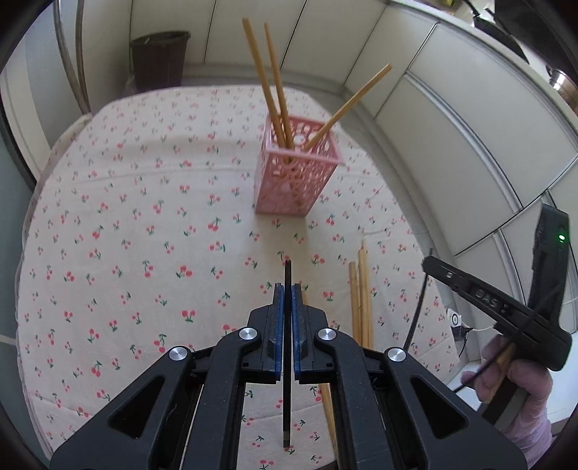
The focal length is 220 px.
depth from camera for the surface at <441, 189>
I need it in meters. Answer: Roughly 0.665m.
Report the depth value at the surface at <420, 337>. I need it in meters. Answer: I'd estimate 0.252m.
need distance the pink perforated basket @ <296, 180> to the surface at <145, 88>
I need it in meters. Answer: Around 0.872m.
Can you see whether the surface at <311, 254> or the surface at <145, 88> is farther from the camera? Answer: I think the surface at <145, 88>.
At what distance from the camera does the cherry-print tablecloth @ <144, 216> appear in meters? Answer: 0.223m or so.
What's the z-distance of the surface at <354, 383> from the camera in meters? Answer: Around 0.051m.
